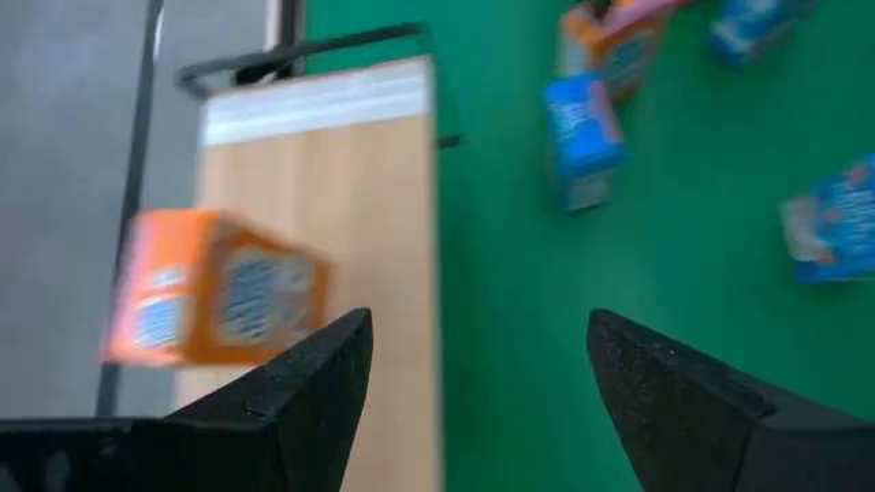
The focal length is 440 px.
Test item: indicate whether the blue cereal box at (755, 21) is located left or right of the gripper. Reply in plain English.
To bring the tool in line with the blue cereal box at (755, 21), nudge it right.

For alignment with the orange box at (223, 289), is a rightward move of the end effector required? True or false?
false

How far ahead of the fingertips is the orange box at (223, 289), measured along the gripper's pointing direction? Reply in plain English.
Measured along the approach axis, the fingertips are short of the orange box at (223, 289) by 9.6 centimeters.

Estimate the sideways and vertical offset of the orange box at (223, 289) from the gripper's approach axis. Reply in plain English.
The in-plane displacement from the gripper axis to the orange box at (223, 289) amounts to 11.5 centimeters to the left and 3.5 centimeters down.

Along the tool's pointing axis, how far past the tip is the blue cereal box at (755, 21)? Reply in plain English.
The along-axis distance from the fingertips to the blue cereal box at (755, 21) works out to 33.3 centimeters.

